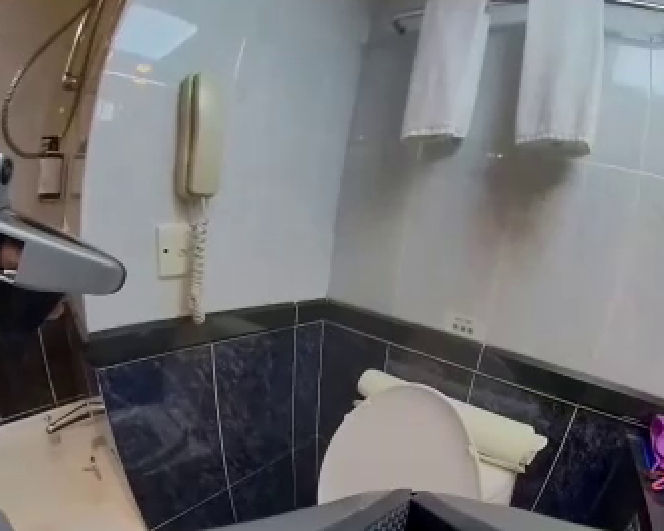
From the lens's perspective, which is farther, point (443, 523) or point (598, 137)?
point (598, 137)

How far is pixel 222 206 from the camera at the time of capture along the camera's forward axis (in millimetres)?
628

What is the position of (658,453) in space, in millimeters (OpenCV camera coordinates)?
(522, 282, 243)

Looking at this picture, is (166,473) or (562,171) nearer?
(562,171)

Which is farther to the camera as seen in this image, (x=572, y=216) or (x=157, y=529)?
(x=157, y=529)

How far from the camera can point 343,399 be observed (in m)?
0.847

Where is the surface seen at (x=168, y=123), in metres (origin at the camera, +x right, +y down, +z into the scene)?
(-0.289, -0.251, 0.526)

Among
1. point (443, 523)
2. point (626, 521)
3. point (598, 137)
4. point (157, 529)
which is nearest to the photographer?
point (443, 523)

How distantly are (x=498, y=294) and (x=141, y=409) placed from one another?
746mm

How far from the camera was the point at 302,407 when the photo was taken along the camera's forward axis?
2.840 ft

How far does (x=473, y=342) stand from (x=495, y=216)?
0.899ft

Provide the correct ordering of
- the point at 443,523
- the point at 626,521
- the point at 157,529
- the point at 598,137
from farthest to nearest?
the point at 157,529, the point at 598,137, the point at 626,521, the point at 443,523

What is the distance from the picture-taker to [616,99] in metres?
0.406

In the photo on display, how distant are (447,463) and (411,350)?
30.5cm

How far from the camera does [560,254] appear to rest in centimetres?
47.4

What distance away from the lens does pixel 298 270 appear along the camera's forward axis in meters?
0.797

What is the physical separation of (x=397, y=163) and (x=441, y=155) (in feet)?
0.375

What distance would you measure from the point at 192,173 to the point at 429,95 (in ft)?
1.488

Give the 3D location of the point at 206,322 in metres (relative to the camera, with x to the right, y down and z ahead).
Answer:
(-0.261, 0.108, 0.624)

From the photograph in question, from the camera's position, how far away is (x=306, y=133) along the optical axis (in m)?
0.746

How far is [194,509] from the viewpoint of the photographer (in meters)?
0.601

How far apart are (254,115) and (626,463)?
39.86 inches

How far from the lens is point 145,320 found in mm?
537
